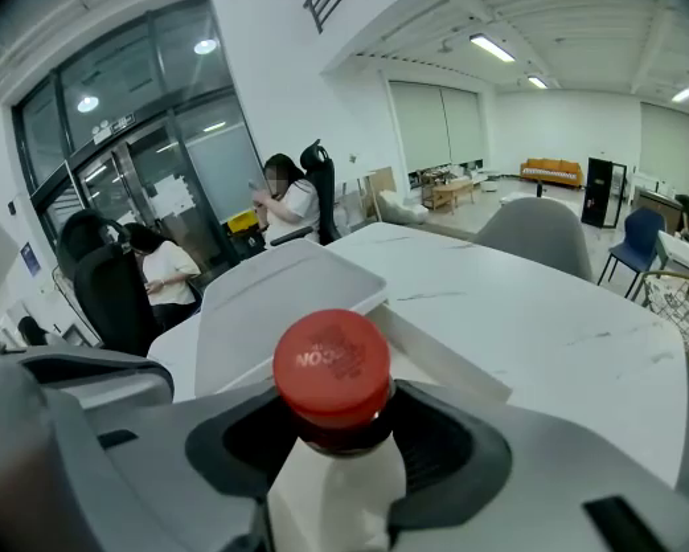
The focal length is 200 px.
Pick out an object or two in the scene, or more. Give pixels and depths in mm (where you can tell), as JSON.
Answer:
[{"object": "red cap", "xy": [332, 362]}, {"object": "office chair", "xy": [318, 182], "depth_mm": 1216}]

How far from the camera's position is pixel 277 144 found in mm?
2285

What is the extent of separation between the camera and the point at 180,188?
6.912ft

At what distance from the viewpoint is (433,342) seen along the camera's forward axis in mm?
143

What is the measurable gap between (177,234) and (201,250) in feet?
1.326

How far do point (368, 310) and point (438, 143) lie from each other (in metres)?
4.744

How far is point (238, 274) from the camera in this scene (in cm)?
30.1

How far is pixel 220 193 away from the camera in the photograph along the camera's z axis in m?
2.417

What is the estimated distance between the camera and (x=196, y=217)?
234.4cm

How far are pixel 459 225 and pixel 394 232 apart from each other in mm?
2692

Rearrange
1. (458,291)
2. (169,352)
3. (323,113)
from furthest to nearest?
1. (323,113)
2. (169,352)
3. (458,291)

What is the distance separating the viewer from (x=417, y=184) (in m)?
3.609

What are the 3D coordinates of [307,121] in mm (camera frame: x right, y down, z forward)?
(-507, -2090, 2303)

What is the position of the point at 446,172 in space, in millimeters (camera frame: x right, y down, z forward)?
(2017, -2081, 3484)

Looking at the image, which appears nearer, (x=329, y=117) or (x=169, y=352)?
(x=169, y=352)

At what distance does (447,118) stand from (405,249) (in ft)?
16.021

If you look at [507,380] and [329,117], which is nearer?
[507,380]

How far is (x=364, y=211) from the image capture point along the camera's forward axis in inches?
117.01
